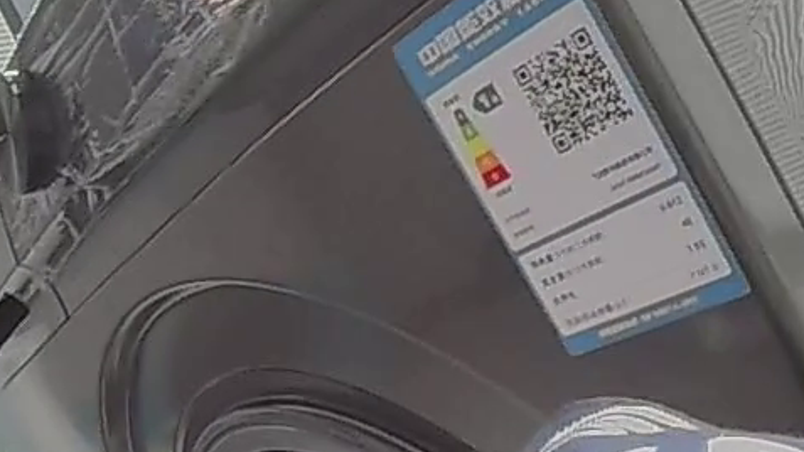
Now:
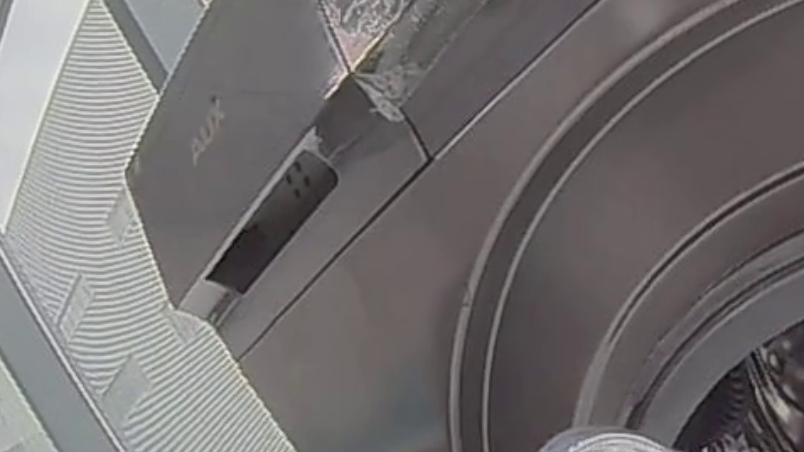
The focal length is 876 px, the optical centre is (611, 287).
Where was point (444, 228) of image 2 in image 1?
[90, 353]
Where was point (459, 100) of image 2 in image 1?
[77, 288]
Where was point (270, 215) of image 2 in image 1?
out of view
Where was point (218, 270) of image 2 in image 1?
out of view
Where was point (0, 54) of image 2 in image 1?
out of view
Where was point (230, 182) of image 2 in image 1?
out of view
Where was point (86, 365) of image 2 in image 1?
out of view
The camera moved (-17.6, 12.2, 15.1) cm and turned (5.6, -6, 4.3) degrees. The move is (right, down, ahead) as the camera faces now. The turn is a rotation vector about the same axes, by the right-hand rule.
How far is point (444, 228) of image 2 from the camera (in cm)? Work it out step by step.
Same point in image 1: (90, 353)
Lens distortion: too large to triangulate
Depth ~ 31.3 cm
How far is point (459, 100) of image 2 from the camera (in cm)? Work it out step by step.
Same point in image 1: (77, 288)
Lens distortion: too large to triangulate
Depth ~ 28.0 cm
